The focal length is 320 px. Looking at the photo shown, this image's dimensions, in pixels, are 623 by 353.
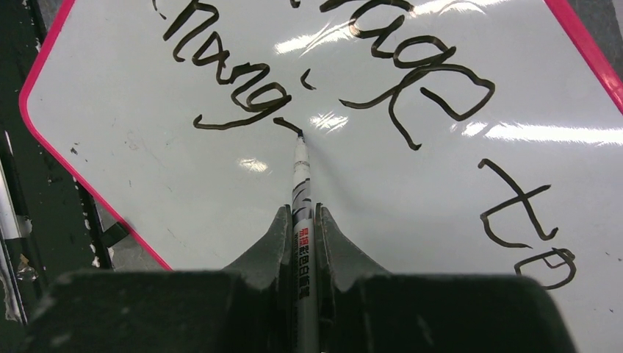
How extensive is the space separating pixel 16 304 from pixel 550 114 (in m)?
0.39

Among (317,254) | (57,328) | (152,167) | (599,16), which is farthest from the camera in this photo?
(599,16)

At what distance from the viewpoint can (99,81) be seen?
209 millimetres

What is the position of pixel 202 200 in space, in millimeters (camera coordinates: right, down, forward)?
(-76, 16, 225)

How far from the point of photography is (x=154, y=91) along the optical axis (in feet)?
0.66

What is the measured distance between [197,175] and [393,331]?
0.680ft

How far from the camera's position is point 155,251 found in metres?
0.26

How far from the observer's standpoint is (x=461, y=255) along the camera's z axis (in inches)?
7.53

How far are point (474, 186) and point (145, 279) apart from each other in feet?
0.58

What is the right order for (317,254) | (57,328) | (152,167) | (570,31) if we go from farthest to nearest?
(152,167) → (570,31) → (317,254) → (57,328)

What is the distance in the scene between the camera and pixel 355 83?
17.1 centimetres

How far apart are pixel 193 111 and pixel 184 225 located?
3.48 inches

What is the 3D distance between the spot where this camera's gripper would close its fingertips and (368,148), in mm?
58

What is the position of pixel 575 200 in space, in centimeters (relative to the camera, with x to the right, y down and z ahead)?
(13.9, 1.2, 16.4)

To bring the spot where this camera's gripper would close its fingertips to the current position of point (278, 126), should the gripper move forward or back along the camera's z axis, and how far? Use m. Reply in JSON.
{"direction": "forward", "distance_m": 0.041}

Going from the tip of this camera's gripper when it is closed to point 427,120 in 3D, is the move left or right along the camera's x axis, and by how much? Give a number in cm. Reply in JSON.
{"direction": "right", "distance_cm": 6.4}

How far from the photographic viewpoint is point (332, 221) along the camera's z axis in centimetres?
11.8

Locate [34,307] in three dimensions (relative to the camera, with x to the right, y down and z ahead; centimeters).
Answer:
(-22.4, 10.6, 25.7)

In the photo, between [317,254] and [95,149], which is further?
[95,149]

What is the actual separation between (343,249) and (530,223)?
5.49 inches

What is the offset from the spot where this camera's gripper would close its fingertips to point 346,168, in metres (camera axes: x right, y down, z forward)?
(0.023, -0.022, 0.040)

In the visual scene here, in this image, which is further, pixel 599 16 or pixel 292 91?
pixel 599 16

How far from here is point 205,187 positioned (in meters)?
0.22

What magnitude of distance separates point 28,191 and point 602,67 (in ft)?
1.27

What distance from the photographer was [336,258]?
8.5 centimetres

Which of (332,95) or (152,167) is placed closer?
(332,95)

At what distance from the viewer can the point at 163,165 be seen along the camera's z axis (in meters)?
0.22
